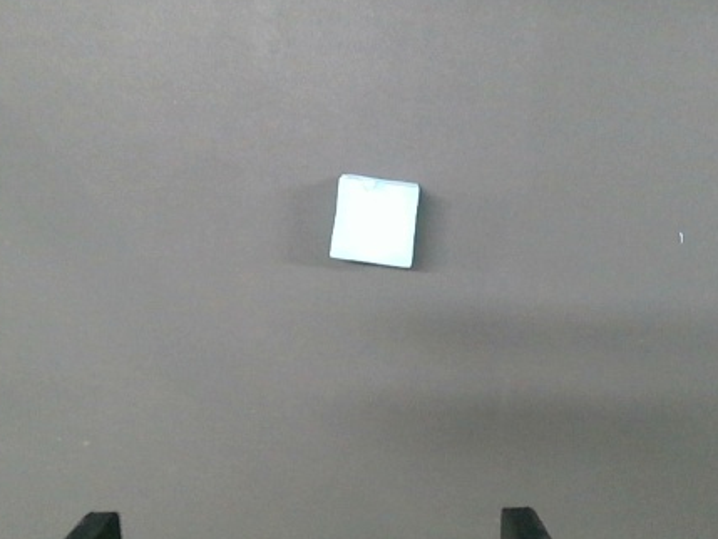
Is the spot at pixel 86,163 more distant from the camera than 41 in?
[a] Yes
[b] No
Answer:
b
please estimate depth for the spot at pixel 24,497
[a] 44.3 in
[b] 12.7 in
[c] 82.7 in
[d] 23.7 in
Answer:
d
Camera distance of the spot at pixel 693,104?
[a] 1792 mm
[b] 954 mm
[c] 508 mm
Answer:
c
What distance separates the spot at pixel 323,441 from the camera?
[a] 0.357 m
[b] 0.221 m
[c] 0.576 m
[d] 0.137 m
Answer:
c
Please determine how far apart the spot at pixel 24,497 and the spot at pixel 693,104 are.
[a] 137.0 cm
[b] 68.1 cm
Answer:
b
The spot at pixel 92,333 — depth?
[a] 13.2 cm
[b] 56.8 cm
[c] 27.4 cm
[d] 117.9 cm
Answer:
b
